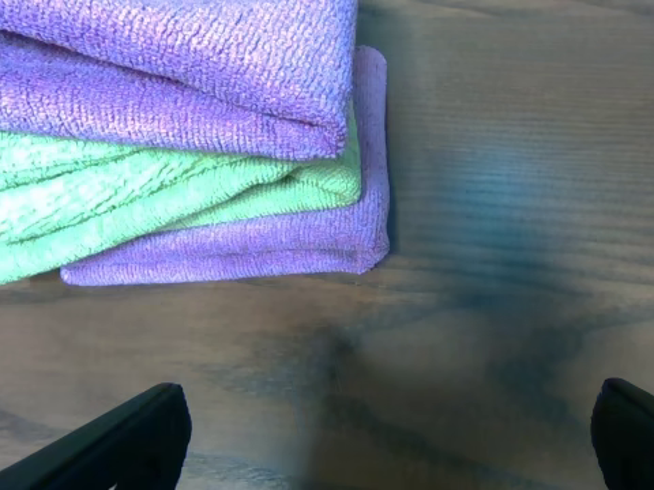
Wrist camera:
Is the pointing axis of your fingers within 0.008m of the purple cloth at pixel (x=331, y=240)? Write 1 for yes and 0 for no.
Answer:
0
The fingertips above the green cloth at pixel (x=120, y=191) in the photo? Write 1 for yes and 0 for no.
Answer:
0.
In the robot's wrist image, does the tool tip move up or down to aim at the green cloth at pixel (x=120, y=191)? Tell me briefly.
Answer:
Go up.
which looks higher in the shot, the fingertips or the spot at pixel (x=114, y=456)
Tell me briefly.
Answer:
In the shot, the fingertips appear higher than the spot at pixel (x=114, y=456).
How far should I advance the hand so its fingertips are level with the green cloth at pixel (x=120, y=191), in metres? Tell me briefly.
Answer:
0.074m or so.
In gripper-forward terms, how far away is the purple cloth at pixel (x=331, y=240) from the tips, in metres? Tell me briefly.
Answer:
About 0.089m.
